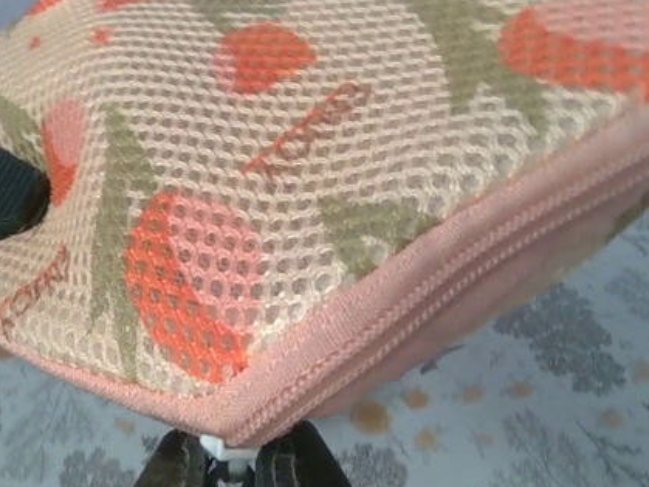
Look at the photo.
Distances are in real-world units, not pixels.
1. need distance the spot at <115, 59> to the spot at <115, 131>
It's about 2.1 cm.
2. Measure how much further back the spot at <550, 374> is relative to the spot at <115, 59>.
The spot at <550, 374> sits 41.8 cm further back.
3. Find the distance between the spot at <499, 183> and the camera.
Depth: 8.8 cm.
